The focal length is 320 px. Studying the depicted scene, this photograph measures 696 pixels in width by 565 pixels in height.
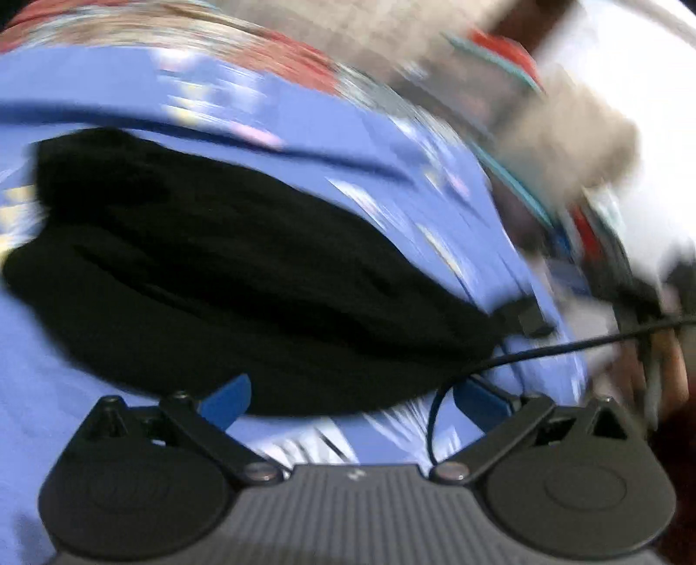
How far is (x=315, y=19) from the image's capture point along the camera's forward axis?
90.3 cm

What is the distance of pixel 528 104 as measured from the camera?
0.843 meters

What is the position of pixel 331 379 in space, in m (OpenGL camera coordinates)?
(-0.020, -0.063, -0.243)

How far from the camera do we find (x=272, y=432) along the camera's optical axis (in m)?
0.191

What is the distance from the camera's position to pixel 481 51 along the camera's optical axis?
38.05 inches

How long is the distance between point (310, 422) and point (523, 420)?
0.164 metres

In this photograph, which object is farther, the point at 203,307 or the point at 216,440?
the point at 203,307

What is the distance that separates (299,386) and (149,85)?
459 mm

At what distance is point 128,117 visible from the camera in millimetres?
294

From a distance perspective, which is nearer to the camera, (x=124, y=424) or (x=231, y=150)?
(x=124, y=424)

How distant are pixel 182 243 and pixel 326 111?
18.08 inches

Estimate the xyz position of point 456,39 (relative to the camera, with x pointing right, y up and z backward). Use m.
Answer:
(0.439, 1.135, -1.047)

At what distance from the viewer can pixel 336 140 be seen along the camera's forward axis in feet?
1.747

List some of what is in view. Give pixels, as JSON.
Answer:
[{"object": "thin black cable", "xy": [565, 347]}]

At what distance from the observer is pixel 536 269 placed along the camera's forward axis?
87.8 cm

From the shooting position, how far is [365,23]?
98.1 cm

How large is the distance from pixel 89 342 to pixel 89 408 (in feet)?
0.138

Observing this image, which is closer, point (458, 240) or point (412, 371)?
point (412, 371)
